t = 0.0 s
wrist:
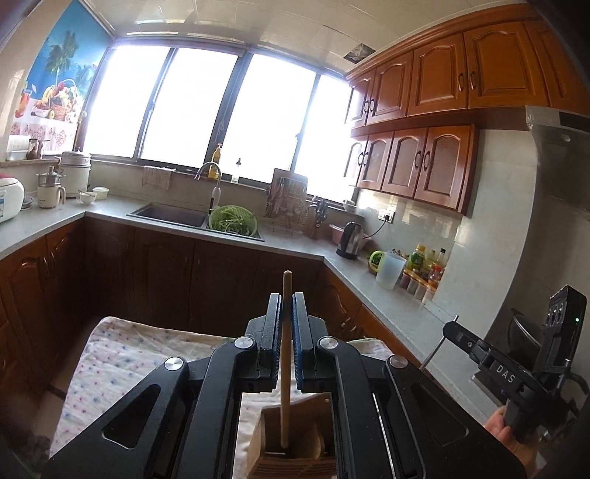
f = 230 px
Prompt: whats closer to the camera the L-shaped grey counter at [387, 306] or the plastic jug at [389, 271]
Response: the L-shaped grey counter

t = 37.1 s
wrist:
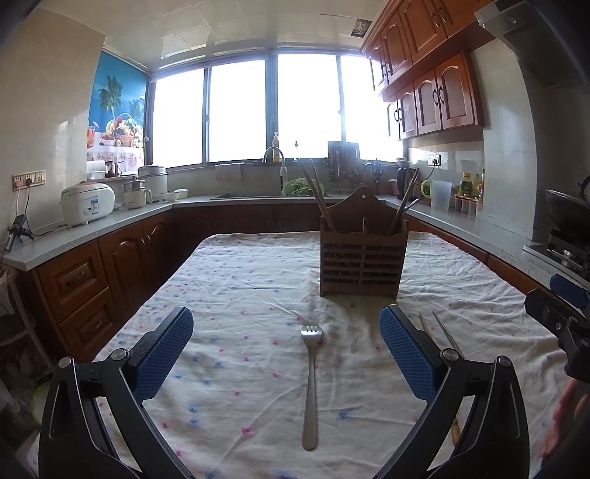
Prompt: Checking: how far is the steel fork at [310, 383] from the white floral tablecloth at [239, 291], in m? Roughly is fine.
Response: 0.2 m

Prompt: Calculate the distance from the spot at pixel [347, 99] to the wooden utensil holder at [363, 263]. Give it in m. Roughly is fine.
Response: 2.1 m

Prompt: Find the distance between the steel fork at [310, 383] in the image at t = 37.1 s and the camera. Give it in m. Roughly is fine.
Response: 0.2 m

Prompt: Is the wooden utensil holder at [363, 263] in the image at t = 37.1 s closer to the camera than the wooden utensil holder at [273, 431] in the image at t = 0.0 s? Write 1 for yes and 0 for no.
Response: 0

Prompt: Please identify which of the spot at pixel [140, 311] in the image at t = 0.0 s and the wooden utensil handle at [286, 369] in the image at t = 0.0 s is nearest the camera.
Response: the wooden utensil handle at [286, 369] in the image at t = 0.0 s

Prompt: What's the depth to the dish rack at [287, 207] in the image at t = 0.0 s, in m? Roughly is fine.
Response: 1.6 m

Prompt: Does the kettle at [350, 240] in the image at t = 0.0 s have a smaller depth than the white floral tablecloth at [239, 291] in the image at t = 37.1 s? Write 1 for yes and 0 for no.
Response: 0

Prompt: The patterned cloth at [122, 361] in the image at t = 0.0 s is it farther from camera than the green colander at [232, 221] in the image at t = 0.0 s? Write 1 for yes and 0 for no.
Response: 0

